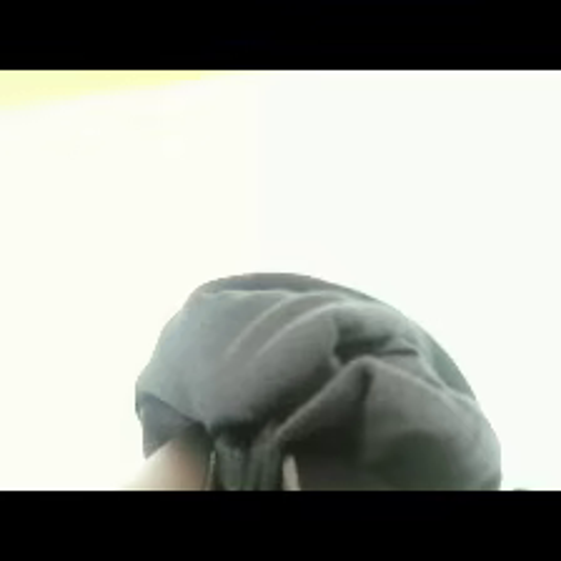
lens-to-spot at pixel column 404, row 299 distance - 45.7 cm
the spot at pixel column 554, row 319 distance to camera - 42.5 cm
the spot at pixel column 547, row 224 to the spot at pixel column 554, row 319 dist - 7.3 cm
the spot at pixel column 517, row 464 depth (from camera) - 41.5 cm
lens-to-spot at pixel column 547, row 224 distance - 43.8 cm
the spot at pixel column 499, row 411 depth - 42.4 cm
